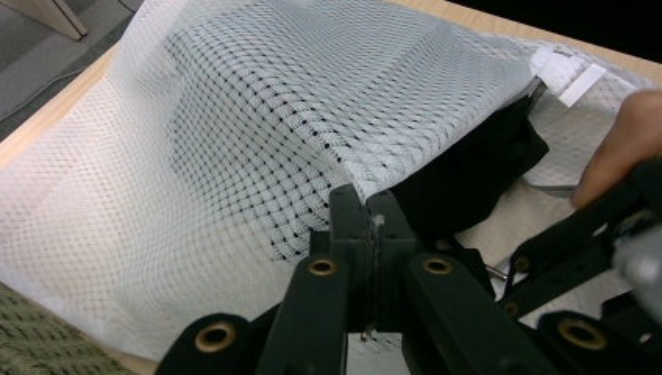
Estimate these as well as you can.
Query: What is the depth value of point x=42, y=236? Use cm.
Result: 26.6 centimetres
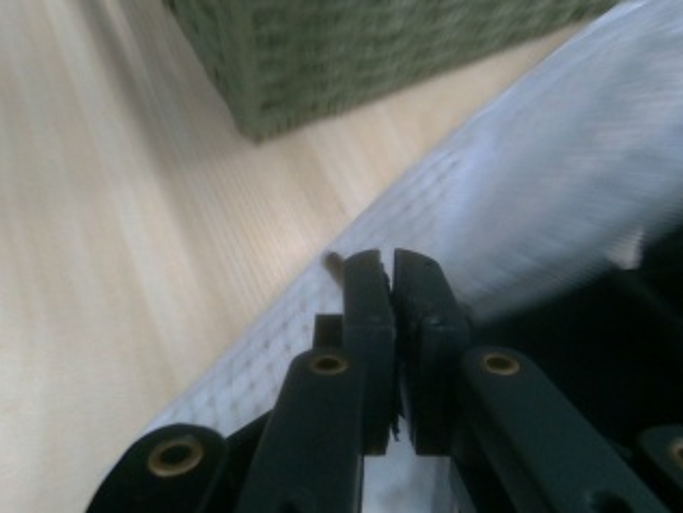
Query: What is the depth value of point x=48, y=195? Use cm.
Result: 18.0 centimetres
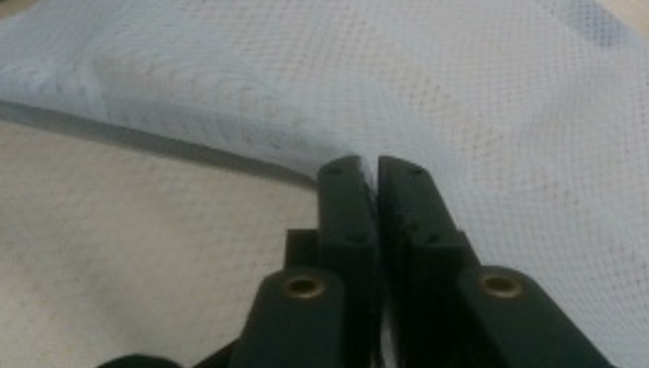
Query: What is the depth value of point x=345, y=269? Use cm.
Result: 7.9 centimetres
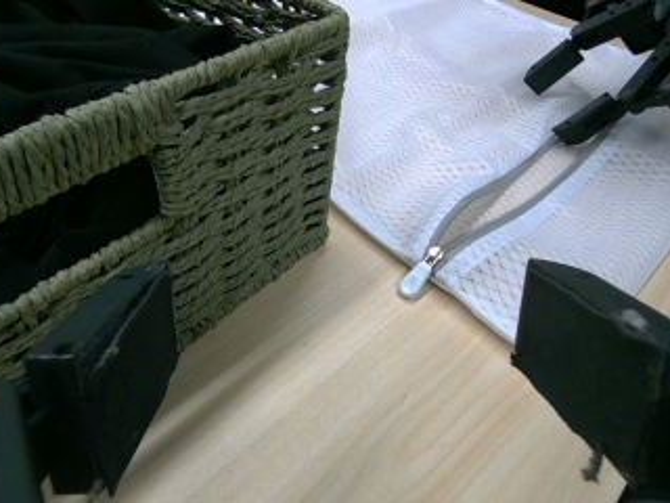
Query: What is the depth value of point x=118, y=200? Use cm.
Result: 14.4 centimetres
